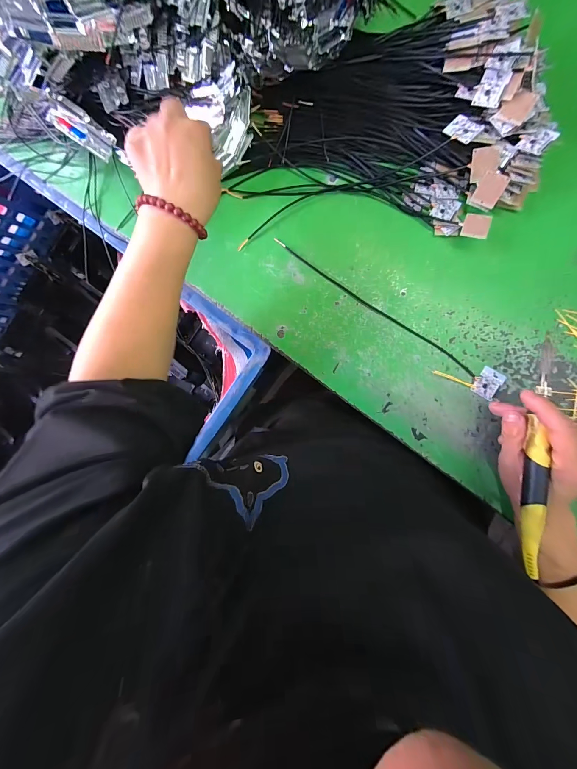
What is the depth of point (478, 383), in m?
0.348
